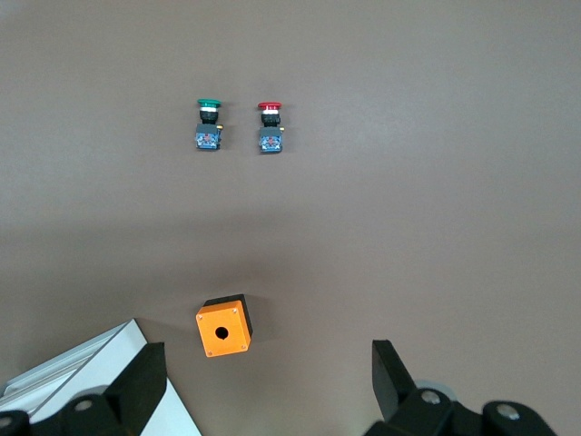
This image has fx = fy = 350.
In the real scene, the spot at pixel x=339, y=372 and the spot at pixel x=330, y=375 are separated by 1.8 centimeters, point to point.
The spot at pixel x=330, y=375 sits 65.6 centimeters from the camera.
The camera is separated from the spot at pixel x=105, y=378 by 51.3 centimeters.
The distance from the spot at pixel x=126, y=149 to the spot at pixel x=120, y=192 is 7.5 centimeters.
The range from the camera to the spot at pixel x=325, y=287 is 62.8 centimeters.
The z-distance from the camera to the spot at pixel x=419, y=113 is 57.5 centimeters.
